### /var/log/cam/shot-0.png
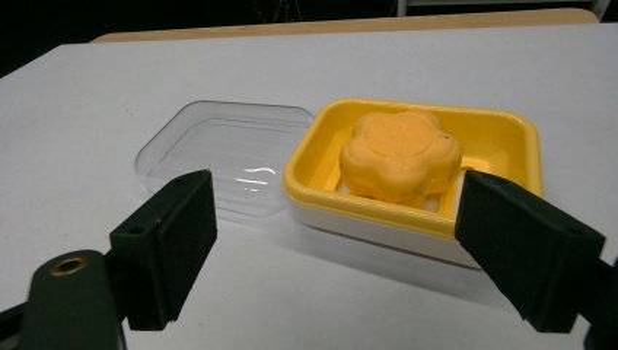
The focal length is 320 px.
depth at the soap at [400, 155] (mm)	161
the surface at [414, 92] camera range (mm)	275
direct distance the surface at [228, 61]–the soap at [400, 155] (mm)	295
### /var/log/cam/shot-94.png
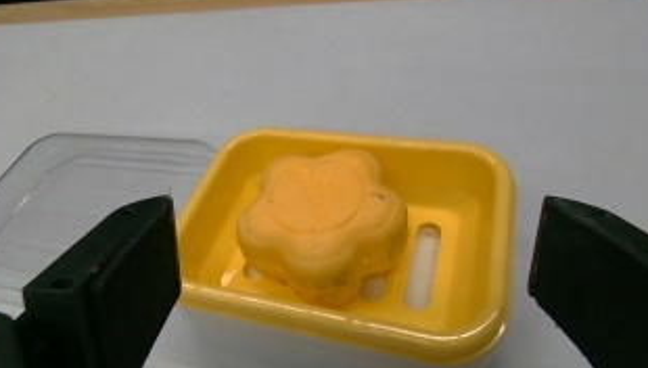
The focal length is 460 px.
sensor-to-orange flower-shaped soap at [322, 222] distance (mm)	160
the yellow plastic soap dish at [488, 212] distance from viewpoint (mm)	172
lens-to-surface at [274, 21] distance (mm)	364
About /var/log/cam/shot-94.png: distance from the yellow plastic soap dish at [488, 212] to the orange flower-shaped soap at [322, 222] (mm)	63
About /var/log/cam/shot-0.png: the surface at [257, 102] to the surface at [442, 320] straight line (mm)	239
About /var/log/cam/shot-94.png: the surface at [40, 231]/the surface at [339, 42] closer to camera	surface at [40, 231]
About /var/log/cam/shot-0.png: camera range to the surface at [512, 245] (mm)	76
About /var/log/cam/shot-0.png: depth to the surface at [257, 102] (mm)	307
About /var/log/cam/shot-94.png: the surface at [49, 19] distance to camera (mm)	487
